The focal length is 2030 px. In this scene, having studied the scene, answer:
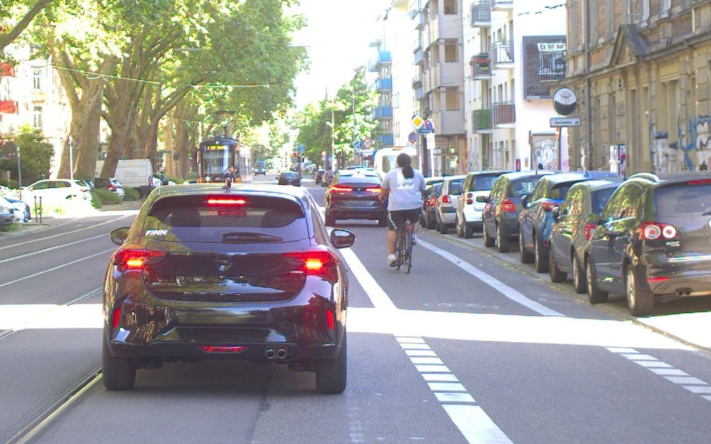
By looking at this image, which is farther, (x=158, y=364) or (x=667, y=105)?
(x=667, y=105)

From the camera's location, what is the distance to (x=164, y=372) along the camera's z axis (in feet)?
44.4

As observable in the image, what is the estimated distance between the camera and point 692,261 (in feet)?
73.2

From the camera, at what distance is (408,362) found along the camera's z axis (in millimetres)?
16512

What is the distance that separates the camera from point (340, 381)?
13.6 metres

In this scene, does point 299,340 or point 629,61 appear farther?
point 629,61

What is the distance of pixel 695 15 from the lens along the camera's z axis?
52961 mm

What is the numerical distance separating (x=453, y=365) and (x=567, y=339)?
10.2 ft

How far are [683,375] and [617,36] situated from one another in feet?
168

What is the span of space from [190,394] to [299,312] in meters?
0.93

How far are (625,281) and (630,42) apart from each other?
39.8m

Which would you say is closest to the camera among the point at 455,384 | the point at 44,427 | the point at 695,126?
the point at 44,427

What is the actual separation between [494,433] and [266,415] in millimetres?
1477

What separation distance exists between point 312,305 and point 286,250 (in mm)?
421

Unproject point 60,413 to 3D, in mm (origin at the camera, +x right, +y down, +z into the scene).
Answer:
(-1875, 1213, 12850)

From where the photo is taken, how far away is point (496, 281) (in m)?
29.7

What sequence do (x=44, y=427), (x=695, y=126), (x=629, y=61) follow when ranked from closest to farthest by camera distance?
(x=44, y=427) < (x=695, y=126) < (x=629, y=61)

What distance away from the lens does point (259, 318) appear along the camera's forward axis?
43.2 ft

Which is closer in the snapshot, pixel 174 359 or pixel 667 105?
pixel 174 359

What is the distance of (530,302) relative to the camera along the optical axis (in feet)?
83.0

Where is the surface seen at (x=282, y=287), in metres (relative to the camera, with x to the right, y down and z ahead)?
(-0.48, 0.43, 13.24)

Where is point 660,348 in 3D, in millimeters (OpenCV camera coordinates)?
(2825, 1168, 18891)

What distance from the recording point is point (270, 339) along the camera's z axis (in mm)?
13187
